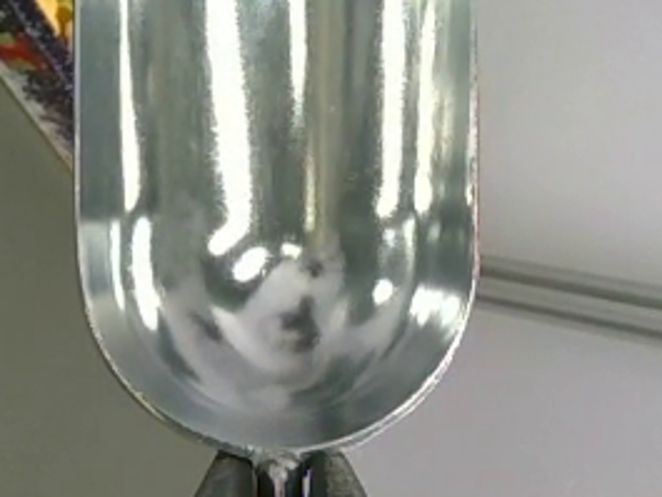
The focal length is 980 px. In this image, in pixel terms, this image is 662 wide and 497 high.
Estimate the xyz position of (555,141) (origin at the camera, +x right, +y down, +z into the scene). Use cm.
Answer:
(14.7, -6.9, 65.3)

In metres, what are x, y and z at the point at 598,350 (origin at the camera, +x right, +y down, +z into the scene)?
(0.190, 0.073, 0.694)

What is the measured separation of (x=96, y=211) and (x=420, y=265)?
4.1cm

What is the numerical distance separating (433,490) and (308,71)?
1.858 feet

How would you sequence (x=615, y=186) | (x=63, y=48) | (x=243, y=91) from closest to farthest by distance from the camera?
(x=243, y=91), (x=63, y=48), (x=615, y=186)

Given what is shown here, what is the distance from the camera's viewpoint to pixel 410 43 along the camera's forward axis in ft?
0.40

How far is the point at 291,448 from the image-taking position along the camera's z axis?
0.12 m

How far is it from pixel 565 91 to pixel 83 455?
1.191 ft

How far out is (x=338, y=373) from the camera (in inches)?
4.83

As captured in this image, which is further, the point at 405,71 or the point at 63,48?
the point at 63,48

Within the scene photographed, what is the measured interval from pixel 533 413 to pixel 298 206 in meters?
0.58

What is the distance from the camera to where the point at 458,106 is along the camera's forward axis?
124 millimetres

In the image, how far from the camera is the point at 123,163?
0.394 feet

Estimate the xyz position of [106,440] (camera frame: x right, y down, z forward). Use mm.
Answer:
(-117, 100, 500)

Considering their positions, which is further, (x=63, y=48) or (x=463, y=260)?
(x=63, y=48)

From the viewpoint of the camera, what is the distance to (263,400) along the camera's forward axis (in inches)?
4.77

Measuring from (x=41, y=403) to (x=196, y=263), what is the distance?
1.215 ft

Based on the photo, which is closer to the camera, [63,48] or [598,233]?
[63,48]

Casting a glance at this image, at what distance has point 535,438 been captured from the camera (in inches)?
25.84

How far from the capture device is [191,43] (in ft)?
0.39

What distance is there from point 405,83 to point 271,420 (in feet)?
0.15

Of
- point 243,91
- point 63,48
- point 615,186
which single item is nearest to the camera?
point 243,91

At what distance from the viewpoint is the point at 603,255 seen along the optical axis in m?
0.71
